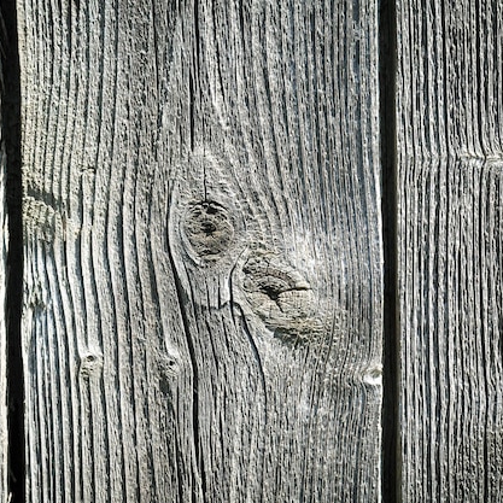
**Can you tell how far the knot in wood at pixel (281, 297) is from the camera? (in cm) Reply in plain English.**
The range from the camera to the knot in wood at pixel (281, 297) is 45.4 cm.

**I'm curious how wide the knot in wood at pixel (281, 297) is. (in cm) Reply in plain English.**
The width across the knot in wood at pixel (281, 297) works out to 2.4 cm.

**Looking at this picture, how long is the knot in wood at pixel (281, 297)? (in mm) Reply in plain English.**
The longest side of the knot in wood at pixel (281, 297) is approximately 41 mm.

